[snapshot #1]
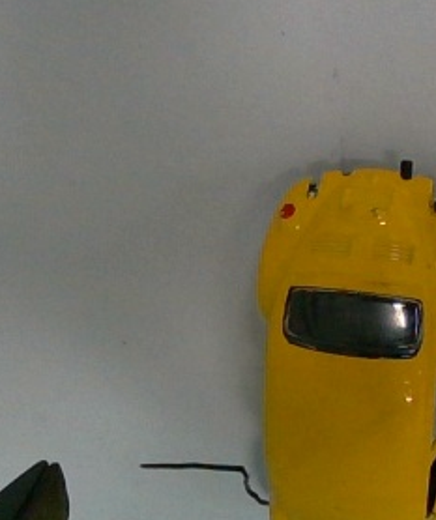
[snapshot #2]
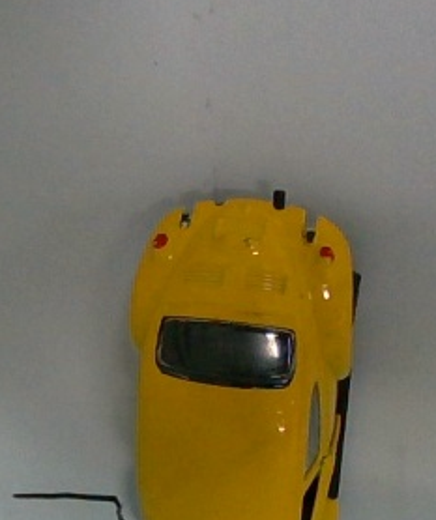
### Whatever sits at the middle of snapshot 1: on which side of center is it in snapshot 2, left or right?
Left.

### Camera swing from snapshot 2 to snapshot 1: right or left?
Left.

